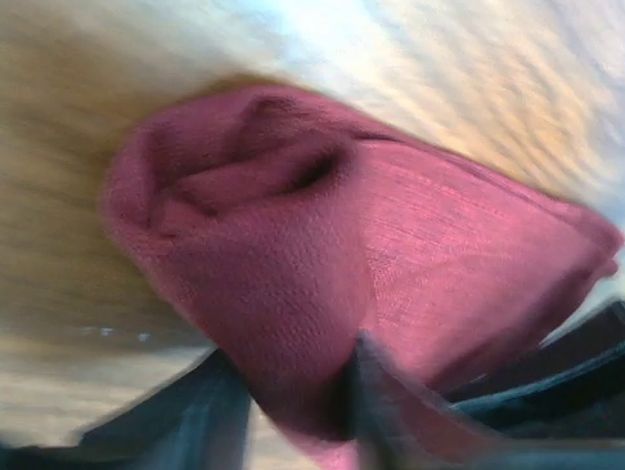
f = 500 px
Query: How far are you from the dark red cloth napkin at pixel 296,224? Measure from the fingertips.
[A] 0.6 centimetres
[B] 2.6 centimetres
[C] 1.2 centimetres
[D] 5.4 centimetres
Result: [D]
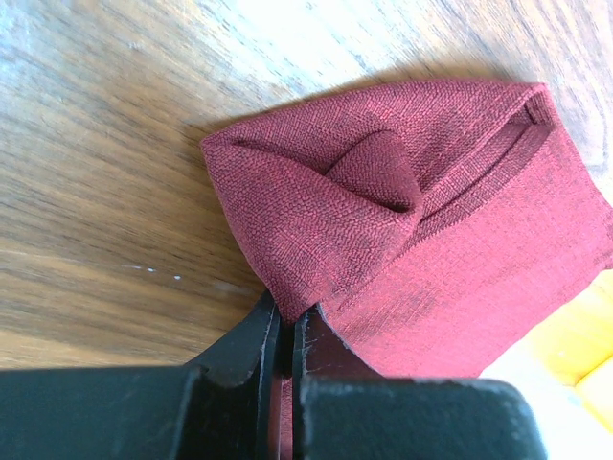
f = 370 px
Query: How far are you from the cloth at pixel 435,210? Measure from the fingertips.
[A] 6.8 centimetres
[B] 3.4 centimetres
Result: [A]
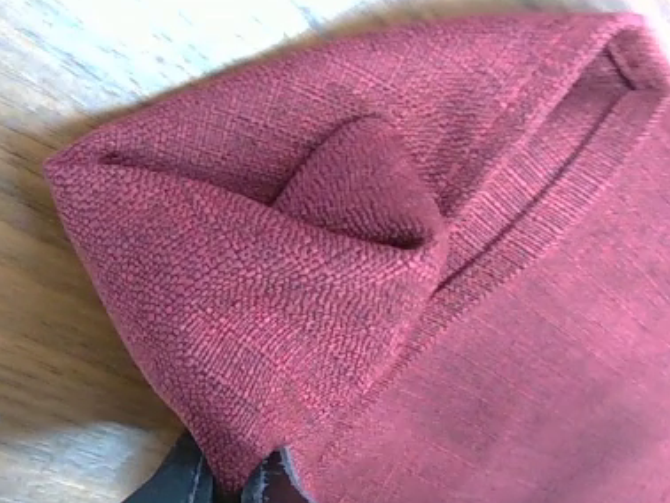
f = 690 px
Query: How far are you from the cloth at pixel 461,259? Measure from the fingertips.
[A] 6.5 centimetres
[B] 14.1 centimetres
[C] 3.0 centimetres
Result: [A]
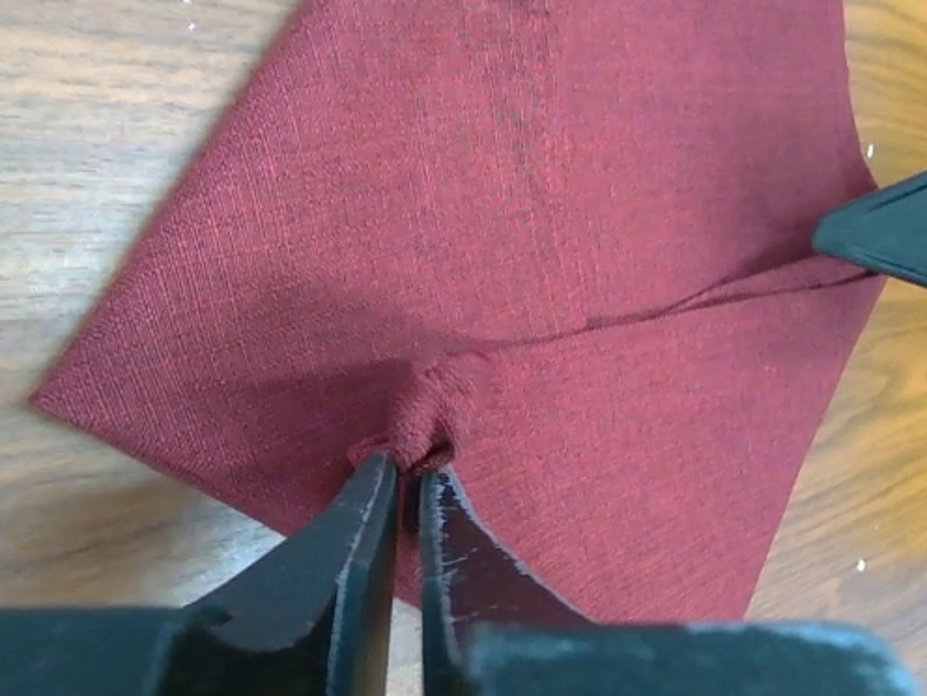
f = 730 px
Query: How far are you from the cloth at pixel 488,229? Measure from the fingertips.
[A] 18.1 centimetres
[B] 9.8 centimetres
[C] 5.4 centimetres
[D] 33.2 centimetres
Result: [B]
